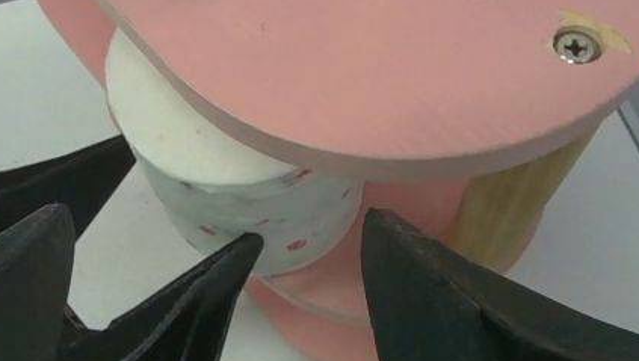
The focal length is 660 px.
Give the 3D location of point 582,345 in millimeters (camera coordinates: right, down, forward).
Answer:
(28, 18, 77)

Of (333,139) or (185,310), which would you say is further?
(185,310)

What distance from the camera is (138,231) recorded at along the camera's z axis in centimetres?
55.2

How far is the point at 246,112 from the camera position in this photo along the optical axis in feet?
0.607

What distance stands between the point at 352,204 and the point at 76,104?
40.7 centimetres

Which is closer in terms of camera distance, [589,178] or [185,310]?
[185,310]

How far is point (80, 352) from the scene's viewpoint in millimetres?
224

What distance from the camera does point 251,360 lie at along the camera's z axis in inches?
19.96

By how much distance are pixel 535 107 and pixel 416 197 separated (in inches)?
5.33

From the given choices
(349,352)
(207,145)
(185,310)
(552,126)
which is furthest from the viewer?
(349,352)

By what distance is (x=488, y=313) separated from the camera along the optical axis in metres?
0.088

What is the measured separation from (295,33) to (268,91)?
0.86 inches

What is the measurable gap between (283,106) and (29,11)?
1.926 ft

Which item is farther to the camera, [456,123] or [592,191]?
[592,191]

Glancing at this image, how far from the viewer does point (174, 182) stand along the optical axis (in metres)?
0.233

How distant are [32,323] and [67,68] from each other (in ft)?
1.880

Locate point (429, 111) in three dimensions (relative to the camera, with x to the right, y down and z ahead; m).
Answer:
(0.029, -0.019, 0.183)

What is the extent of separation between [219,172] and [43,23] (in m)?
0.525

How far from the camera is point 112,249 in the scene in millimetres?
546

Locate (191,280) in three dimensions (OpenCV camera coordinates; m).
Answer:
(-0.052, 0.040, 0.261)

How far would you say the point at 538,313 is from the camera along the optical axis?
0.091 m

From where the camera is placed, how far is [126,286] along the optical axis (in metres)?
0.533

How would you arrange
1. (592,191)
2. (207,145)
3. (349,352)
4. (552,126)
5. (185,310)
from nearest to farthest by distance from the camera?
1. (552,126)
2. (207,145)
3. (185,310)
4. (349,352)
5. (592,191)
